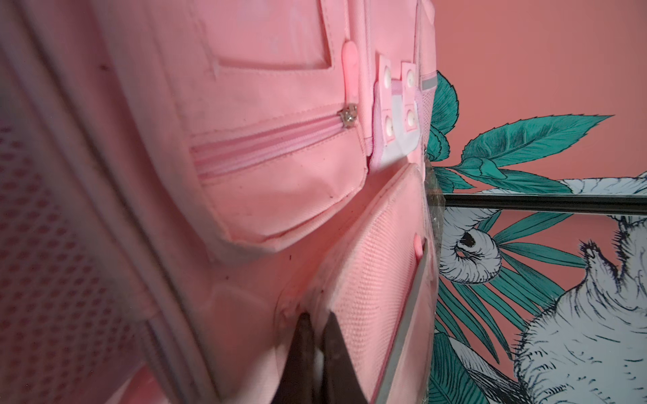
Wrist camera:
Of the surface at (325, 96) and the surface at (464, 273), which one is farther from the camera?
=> The surface at (464, 273) is further away.
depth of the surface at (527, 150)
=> Maybe 47.2 centimeters.
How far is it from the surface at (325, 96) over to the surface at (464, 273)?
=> Roughly 73.8 centimeters.
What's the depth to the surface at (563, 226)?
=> The surface at (563, 226) sits about 57.2 centimeters away.
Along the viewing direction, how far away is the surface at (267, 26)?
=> 7.7 centimeters or so.
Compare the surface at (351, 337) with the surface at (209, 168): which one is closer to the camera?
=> The surface at (209, 168) is nearer.
